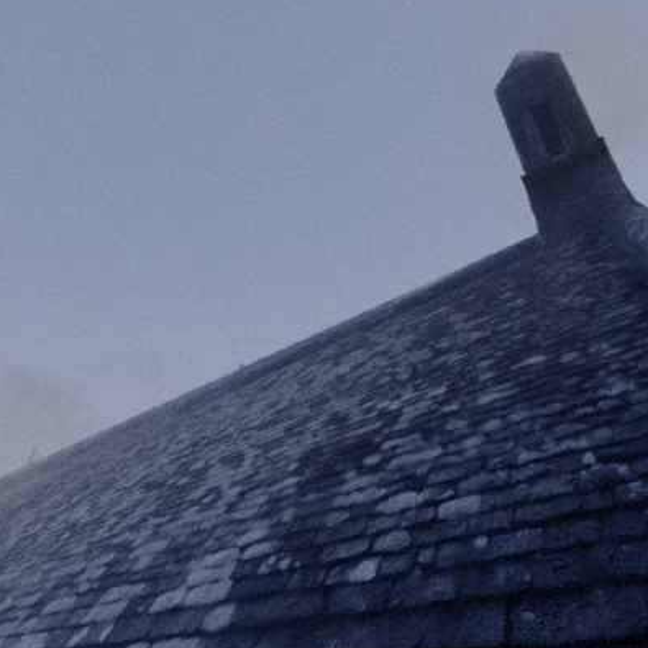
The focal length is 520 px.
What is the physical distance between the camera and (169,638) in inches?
160

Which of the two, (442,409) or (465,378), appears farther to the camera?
(465,378)

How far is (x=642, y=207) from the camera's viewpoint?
774 cm

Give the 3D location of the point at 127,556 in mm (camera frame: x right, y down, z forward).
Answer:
(-2383, 2836, 6005)

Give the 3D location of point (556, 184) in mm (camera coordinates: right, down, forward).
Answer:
(3931, -2286, 9321)

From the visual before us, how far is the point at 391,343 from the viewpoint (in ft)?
27.6

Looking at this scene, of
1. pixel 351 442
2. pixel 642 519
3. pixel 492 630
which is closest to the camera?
pixel 492 630

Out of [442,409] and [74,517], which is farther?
[74,517]

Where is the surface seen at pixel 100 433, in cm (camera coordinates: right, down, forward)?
(-691, 347, 1573)

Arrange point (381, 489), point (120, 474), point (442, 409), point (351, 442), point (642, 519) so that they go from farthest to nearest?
point (120, 474) → point (351, 442) → point (442, 409) → point (381, 489) → point (642, 519)

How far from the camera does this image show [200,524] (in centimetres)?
580

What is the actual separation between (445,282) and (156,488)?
6.46 meters

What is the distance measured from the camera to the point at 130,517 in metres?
7.21

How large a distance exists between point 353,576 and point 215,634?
47.6 inches

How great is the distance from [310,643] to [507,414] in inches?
102

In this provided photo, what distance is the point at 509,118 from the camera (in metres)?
10.4

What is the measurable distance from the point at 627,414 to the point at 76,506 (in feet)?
29.8

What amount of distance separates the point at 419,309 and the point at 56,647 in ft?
23.8

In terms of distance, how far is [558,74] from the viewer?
33.3ft

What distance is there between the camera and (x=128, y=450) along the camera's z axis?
1158cm

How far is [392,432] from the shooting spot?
216 inches

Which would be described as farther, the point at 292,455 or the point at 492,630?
the point at 292,455

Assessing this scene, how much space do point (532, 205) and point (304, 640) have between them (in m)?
8.80
